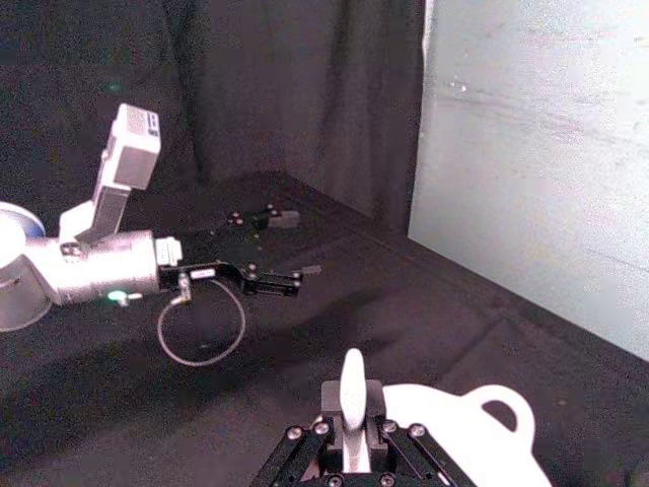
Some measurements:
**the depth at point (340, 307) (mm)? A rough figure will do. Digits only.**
497

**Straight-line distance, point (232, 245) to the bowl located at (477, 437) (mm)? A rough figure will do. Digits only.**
267

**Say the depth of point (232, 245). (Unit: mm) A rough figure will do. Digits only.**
394

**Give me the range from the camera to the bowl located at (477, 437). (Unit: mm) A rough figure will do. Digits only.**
291

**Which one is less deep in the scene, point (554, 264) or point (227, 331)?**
point (227, 331)

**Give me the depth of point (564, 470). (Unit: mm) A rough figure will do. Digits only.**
329

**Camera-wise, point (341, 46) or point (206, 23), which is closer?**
point (206, 23)

